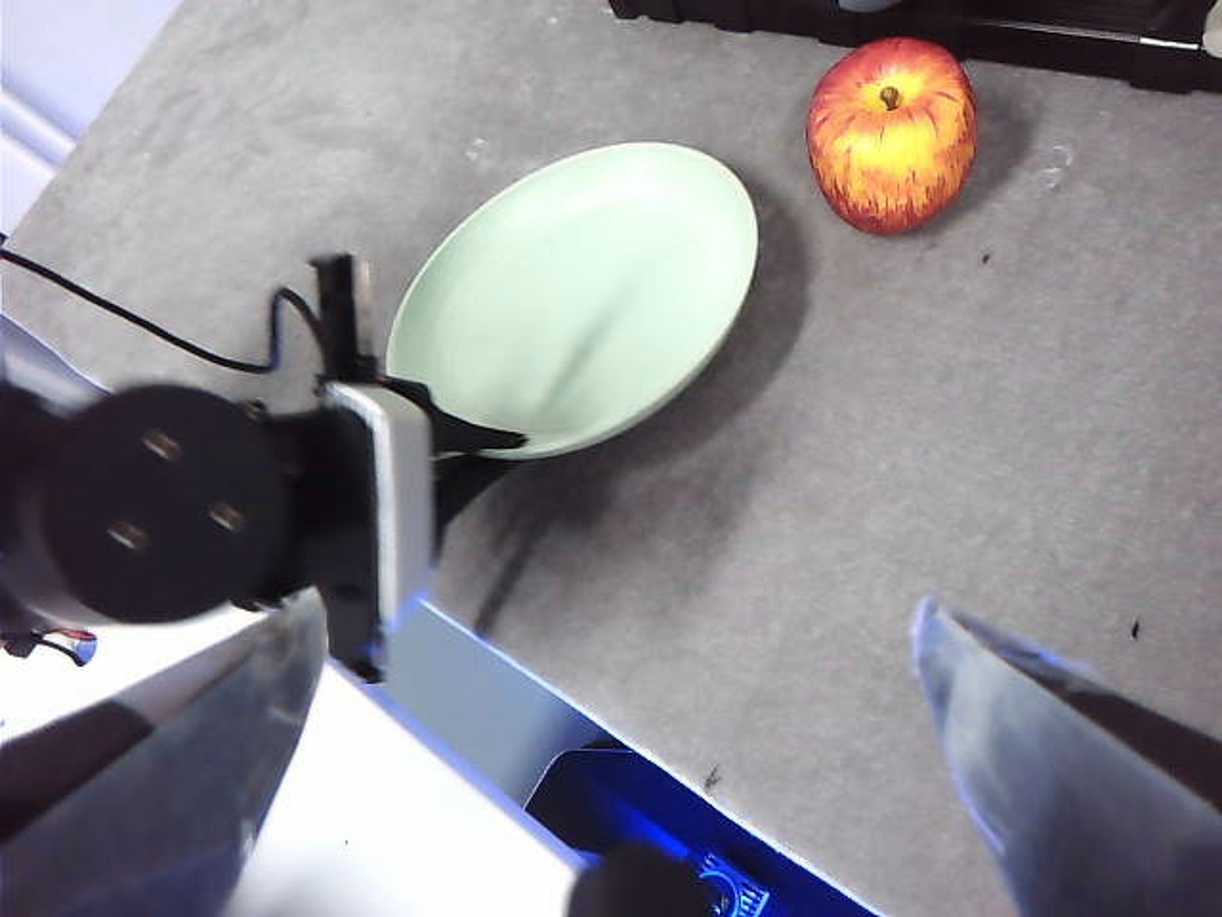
Turning the image 90 degrees clockwise, in which half would the apple seen at <892, 109> land, bottom or top?
A) top
B) bottom
B) bottom
Would a gripper nudging the apple seen at <892, 109> straight to the image's vertical midline push it left or right?
A) left
B) right
A) left
